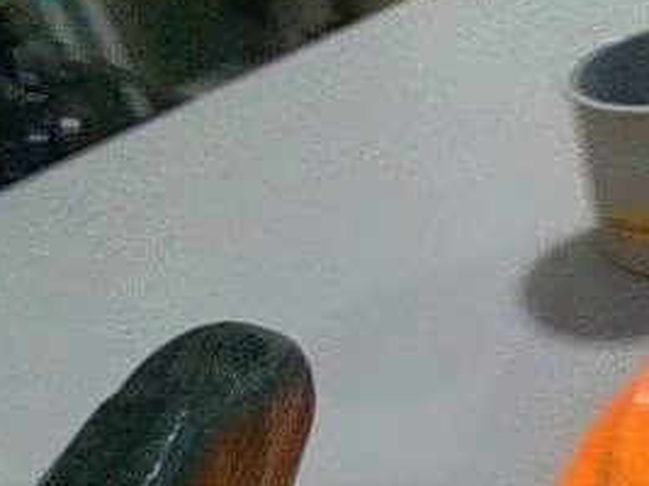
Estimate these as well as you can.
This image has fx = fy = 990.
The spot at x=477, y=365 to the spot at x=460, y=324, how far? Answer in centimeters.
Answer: My estimate is 2.8 centimeters.
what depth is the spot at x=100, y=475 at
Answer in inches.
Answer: Its depth is about 2.8 inches.
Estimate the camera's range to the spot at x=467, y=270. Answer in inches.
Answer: 15.9 inches from the camera.
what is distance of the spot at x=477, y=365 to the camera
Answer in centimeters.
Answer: Approximately 35.2 centimeters.
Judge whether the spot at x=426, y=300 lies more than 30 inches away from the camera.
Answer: no
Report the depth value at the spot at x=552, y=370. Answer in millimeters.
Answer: The camera is 336 millimeters from the spot at x=552, y=370.
